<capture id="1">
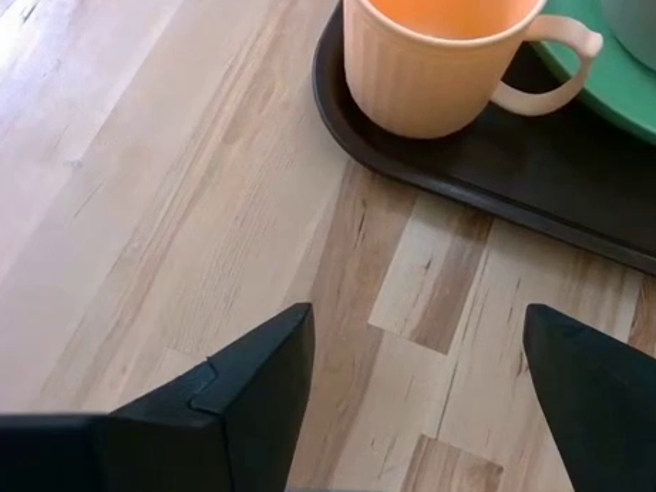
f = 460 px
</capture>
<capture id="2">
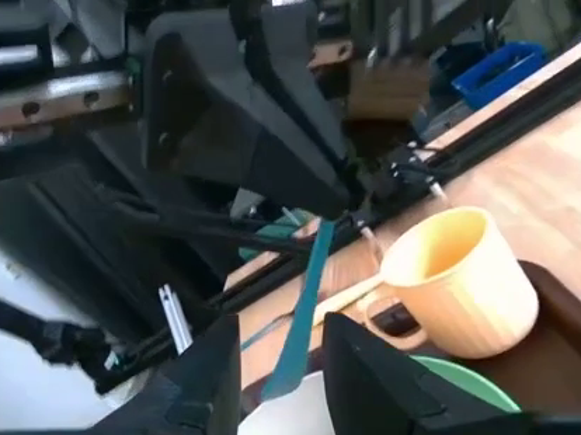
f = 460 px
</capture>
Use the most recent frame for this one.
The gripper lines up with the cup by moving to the right.
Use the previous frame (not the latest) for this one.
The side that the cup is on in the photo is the right.
